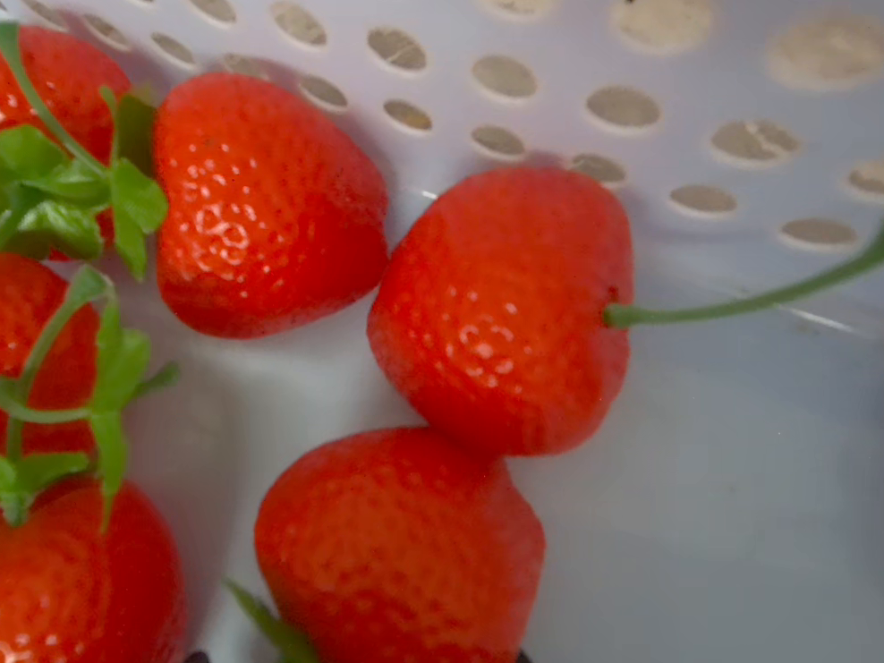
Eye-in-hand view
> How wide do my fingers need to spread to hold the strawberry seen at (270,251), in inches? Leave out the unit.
1.3
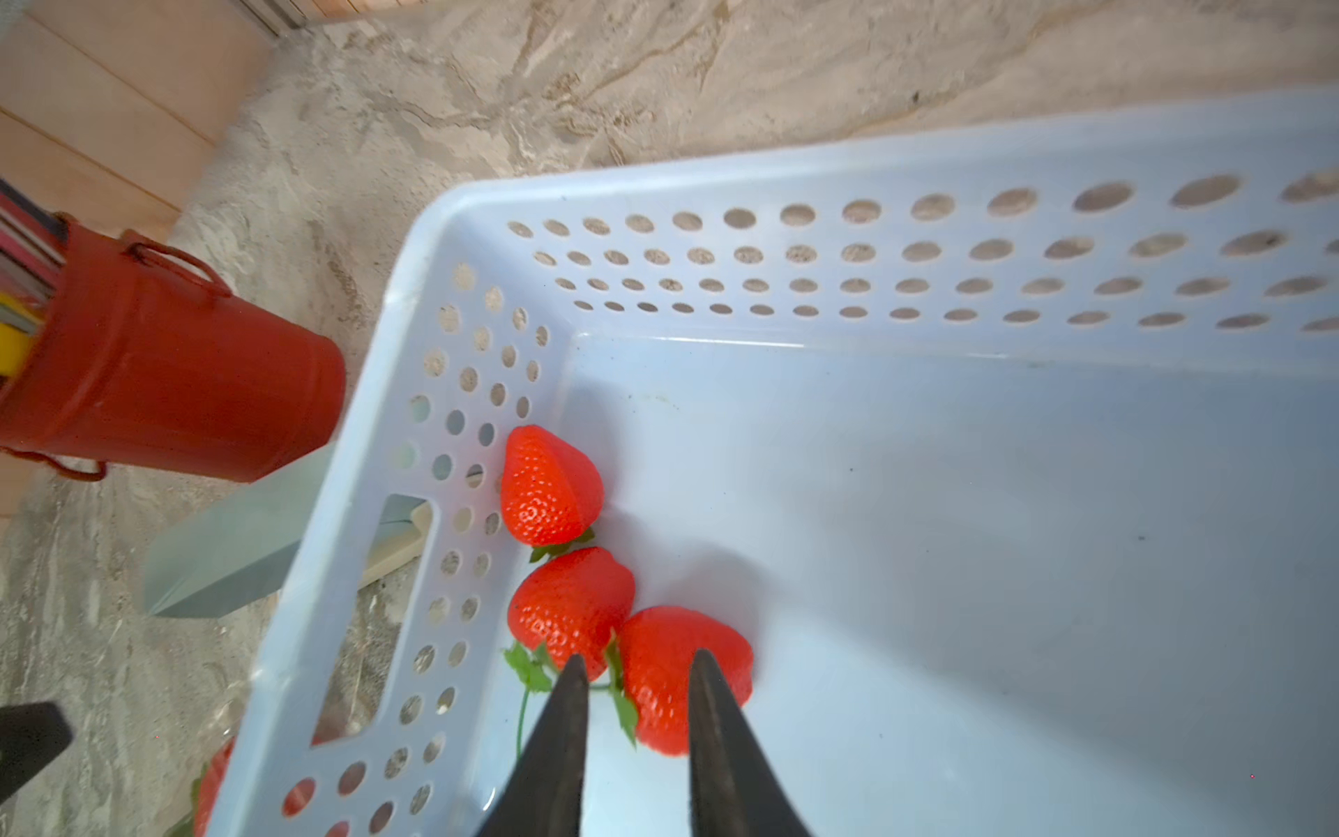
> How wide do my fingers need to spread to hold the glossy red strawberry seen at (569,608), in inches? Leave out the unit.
1.4
